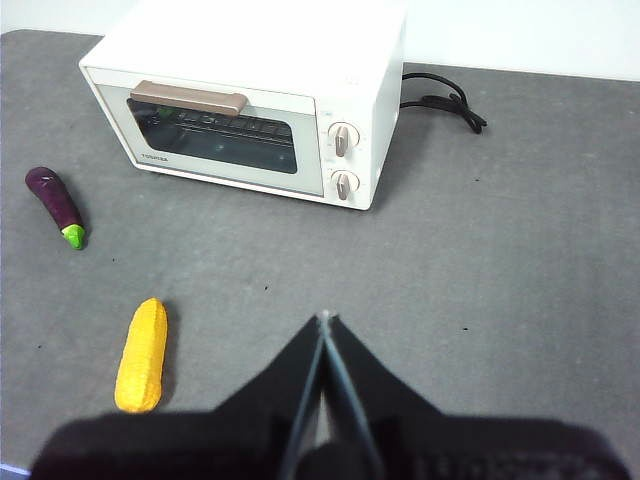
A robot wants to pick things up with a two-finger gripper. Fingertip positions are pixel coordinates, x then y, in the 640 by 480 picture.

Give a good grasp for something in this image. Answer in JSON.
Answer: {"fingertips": [[112, 378], [182, 338]]}

